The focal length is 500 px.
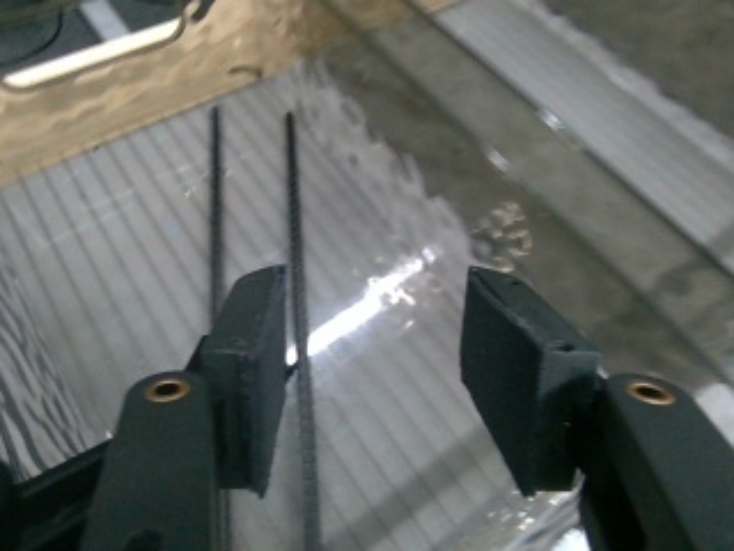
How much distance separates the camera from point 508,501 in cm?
18.4

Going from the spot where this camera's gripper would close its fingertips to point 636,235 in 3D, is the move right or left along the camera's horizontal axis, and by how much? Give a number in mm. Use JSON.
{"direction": "right", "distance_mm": 85}

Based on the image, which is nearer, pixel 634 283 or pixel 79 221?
pixel 634 283

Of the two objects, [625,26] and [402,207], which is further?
[625,26]

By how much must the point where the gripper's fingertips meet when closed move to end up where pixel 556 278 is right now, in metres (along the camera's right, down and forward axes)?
(0.059, -0.006, 0.051)

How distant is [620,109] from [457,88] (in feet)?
0.487

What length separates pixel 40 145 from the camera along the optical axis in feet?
0.738

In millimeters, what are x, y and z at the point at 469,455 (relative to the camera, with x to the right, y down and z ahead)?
(38, 68, 190)

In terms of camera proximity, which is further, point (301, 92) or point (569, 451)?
point (301, 92)

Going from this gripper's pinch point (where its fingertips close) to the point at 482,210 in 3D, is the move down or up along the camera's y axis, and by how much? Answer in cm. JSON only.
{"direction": "up", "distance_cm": 3.0}

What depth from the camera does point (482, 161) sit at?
0.546ft

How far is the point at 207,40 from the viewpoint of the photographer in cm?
24.0

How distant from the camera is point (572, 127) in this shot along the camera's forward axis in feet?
0.928

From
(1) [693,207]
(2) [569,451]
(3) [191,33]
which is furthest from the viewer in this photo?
(1) [693,207]

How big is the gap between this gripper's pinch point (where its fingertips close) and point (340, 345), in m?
0.093

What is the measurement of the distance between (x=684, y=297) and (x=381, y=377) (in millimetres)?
106

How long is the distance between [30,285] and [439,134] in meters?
0.175

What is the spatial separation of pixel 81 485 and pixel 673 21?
33.3 cm

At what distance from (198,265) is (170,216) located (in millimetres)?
29

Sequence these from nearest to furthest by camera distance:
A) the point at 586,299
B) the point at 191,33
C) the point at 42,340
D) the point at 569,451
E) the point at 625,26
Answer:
the point at 569,451, the point at 586,299, the point at 42,340, the point at 191,33, the point at 625,26

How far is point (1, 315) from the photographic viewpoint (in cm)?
14.7

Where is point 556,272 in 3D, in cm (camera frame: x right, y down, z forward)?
(6.0, -0.1, 16.3)

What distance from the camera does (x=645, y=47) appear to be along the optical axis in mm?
292

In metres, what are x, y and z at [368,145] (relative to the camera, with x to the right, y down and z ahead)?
(0.000, -0.056, 0.216)

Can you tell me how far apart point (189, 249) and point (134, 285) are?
0.091 feet

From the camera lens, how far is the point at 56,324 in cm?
19.1

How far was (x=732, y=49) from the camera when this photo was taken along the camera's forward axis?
26.0 centimetres
